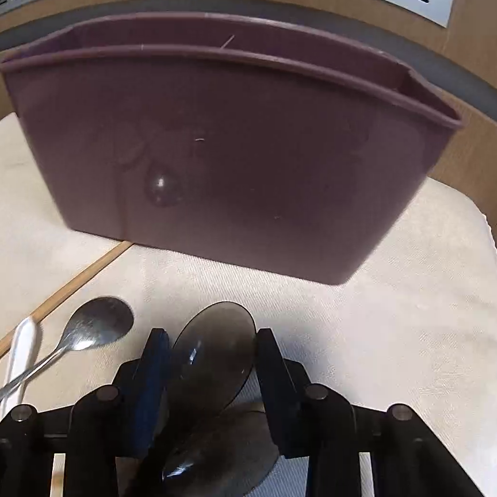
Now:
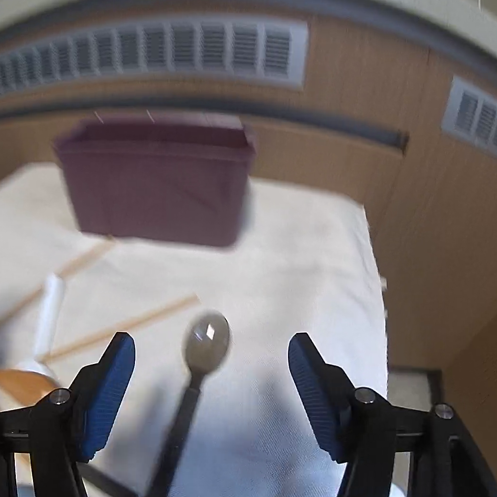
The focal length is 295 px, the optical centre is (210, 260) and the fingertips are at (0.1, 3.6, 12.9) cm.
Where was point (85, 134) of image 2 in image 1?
[71, 37]
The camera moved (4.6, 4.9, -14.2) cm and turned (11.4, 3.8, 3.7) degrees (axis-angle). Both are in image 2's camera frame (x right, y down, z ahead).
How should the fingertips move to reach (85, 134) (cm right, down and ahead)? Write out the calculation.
In image 1: (71, 37)
Lens distortion: significant, but it mostly cancels in the depth
With the camera's turn undone = (71, 37) rotated by (-11.4, -3.8, -3.7) degrees = (53, 121)
Shift in x = 53 − 85 = -32 px
Pixels from centre = 53 − 210 = -157 px
Depth = (focal length × move right − pixels from centre × move ahead) ÷ shift = (295 × 4.6 − (-157) × (-14.2)) ÷ (-32) = (1357 − 2229.4) ÷ (-32) = -872.4 ÷ (-32) = 27.3 cm
Right of the camera ≈ -13.3 cm
Down from the camera ≈ -13.3 cm
Offset = (right, down, depth) − fingertips = (-13.3, -13.3, 27.3) − (0.1, 3.6, 12.9) = (-13.4, -16.9, 14.4) cm
Between the fingers? no
